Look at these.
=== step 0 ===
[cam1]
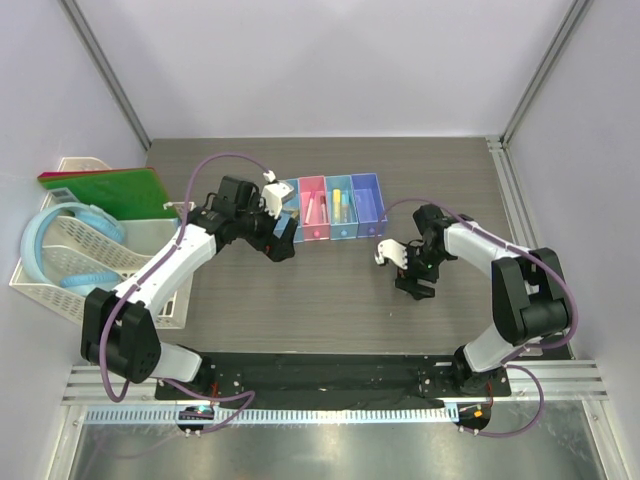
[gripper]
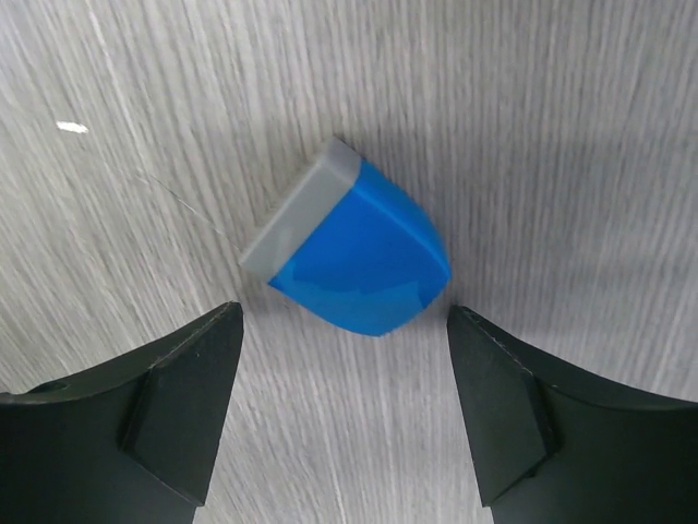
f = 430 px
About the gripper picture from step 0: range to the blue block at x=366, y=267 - 0.12 metres
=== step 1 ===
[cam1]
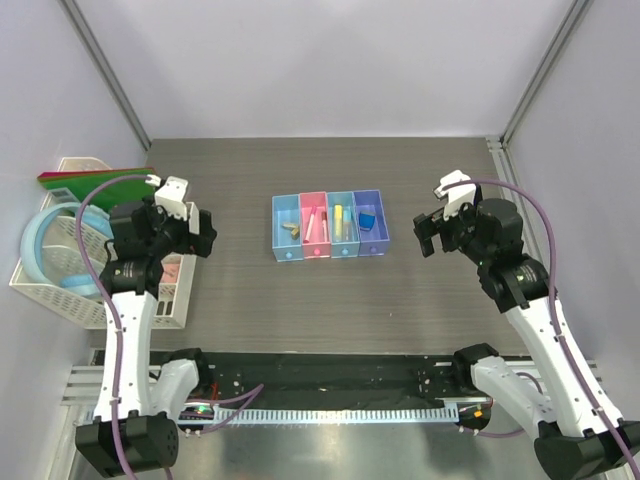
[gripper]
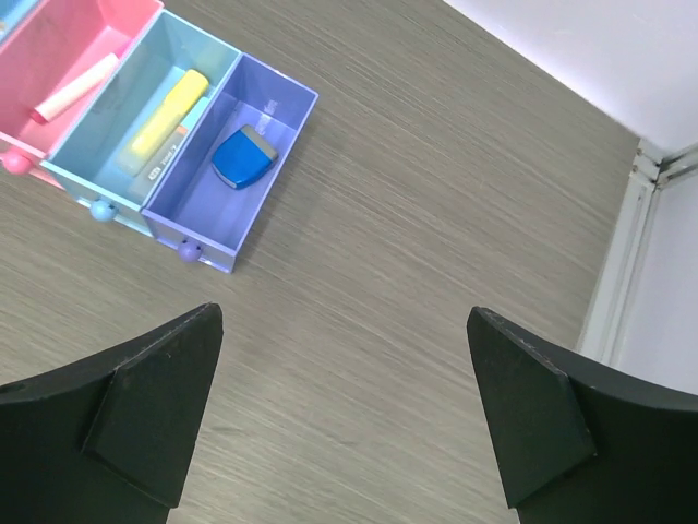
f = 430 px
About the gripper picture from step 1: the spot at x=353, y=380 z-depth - 0.40 metres
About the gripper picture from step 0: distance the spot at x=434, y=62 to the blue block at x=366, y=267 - 0.06 metres
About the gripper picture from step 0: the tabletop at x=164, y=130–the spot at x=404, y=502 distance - 0.20 metres
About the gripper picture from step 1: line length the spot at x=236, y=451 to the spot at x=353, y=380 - 0.12 metres
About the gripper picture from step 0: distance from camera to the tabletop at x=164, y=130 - 0.12 metres
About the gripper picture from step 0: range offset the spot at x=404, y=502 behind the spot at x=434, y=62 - 0.11 metres
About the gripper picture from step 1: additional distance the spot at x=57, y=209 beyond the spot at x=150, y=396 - 0.27 metres
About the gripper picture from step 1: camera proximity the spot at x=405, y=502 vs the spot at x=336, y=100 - the spot at x=405, y=502
